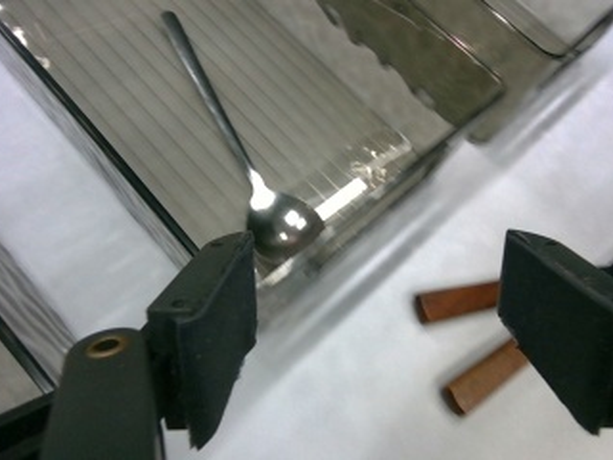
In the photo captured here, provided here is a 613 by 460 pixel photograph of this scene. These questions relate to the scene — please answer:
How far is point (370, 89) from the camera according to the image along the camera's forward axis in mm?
250

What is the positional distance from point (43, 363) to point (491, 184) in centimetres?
23.7

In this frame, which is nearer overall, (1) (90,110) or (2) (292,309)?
(2) (292,309)

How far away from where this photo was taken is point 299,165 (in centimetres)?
23.5

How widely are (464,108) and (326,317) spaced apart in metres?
0.12

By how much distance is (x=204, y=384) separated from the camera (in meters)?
0.07

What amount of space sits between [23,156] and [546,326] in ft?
0.79

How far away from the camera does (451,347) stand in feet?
0.67

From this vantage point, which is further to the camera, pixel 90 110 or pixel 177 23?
pixel 177 23

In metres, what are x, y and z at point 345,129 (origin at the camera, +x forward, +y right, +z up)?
(0.250, 0.024, 0.061)

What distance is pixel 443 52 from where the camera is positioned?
194mm

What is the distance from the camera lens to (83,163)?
0.725 ft

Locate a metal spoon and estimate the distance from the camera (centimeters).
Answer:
(274, 219), 21.3 centimeters

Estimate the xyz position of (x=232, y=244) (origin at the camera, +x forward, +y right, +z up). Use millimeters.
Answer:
(94, -16, -3)

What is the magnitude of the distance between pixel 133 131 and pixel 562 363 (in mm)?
225

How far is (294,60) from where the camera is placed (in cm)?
26.6

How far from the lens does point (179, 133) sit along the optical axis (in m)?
0.23

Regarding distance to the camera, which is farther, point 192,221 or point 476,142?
point 476,142
